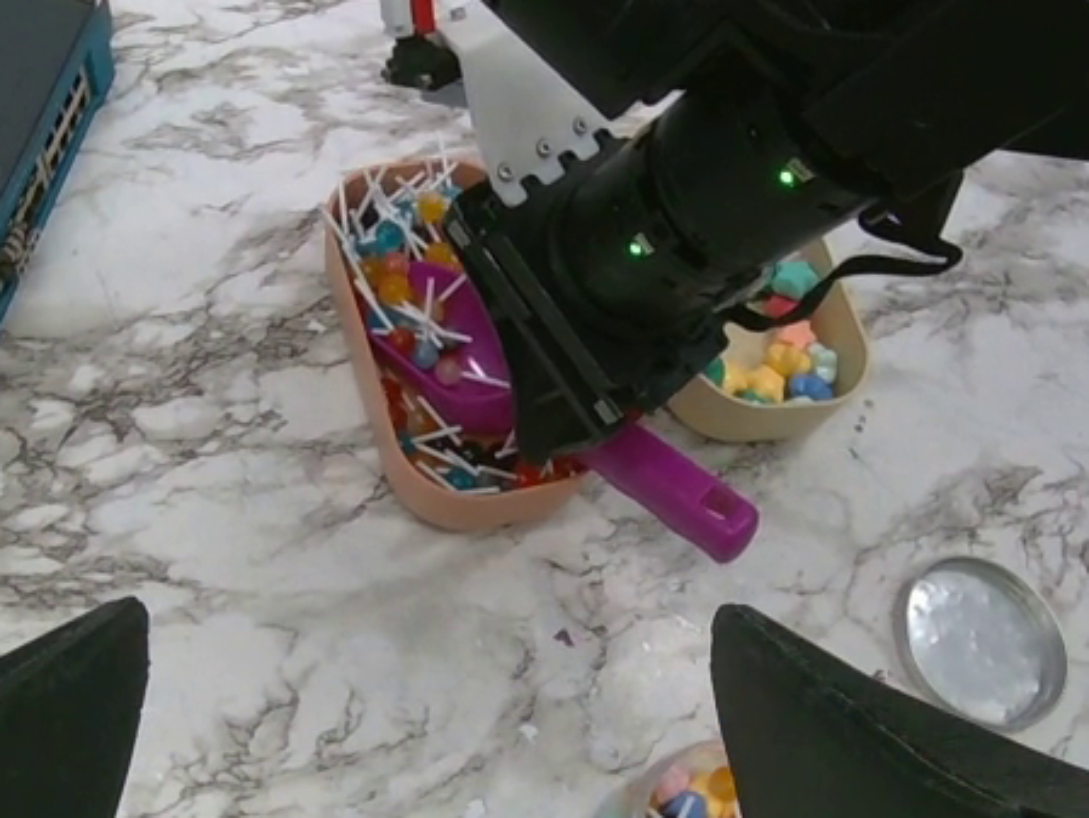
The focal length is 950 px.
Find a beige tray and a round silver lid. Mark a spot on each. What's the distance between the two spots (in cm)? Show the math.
Beige tray: pixel (445, 508), depth ≈ 42.0 cm
Round silver lid: pixel (978, 634), depth ≈ 46.4 cm
Offset in the image plane ≈ 26.8 cm
Depth offset = 46.4 - 42.0 = 4.4 cm
Straight-line distance = sqrt(offset in the image plane^2 + depth offset^2) = sqrt(26.8^2 + 4.4^2) = 27.2 cm
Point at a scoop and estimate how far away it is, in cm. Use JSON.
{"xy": [643, 469], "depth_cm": 37.6}
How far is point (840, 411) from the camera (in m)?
0.51
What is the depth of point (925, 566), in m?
0.47
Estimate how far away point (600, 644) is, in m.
0.43
